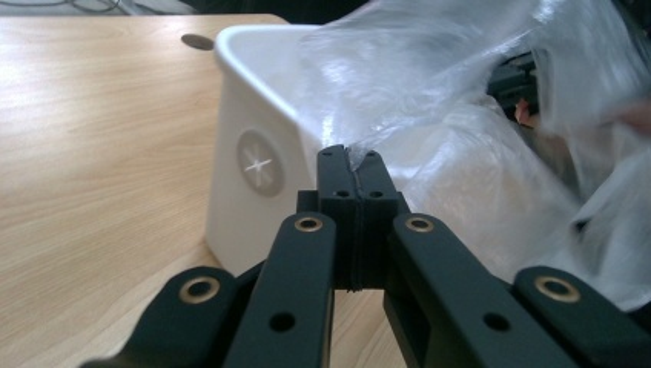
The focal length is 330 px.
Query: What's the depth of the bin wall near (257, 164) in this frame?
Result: 16.8 cm
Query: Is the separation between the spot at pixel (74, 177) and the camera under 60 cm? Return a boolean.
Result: True
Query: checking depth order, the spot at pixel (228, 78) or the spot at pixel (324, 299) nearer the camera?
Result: The spot at pixel (324, 299)
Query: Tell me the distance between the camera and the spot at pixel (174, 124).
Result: 33.8 cm
